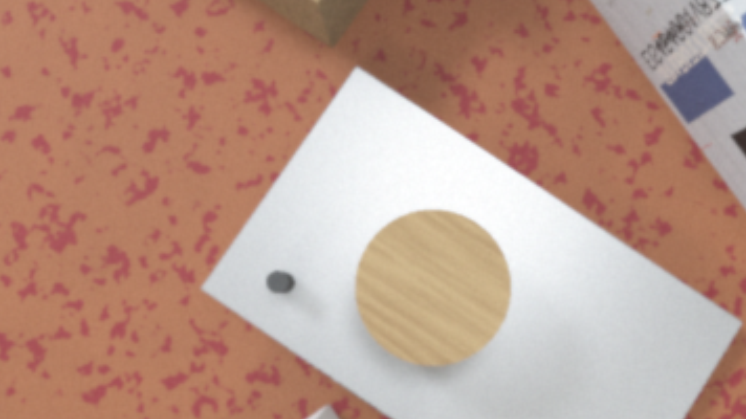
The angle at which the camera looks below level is 84°.
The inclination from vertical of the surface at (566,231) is 90°.
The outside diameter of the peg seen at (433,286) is 5.3 centimetres.
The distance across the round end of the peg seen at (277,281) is 0.8 centimetres.
